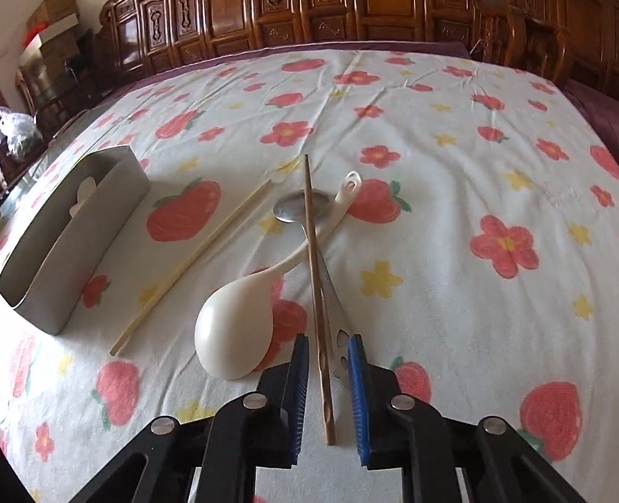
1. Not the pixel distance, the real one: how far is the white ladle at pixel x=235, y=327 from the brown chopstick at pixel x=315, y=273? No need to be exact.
Approximately 62 mm.
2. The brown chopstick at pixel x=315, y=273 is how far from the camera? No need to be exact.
Approximately 190 mm.
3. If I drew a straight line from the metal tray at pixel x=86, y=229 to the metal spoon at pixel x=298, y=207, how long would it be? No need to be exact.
Approximately 200 mm.
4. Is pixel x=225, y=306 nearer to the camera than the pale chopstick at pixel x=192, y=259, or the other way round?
Pixel x=225, y=306.
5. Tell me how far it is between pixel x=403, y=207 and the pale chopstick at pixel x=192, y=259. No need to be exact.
Approximately 165 mm.
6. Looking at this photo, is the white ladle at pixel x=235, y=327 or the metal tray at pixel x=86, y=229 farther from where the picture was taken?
The metal tray.
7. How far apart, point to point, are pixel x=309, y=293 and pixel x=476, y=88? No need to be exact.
Approximately 401 mm.
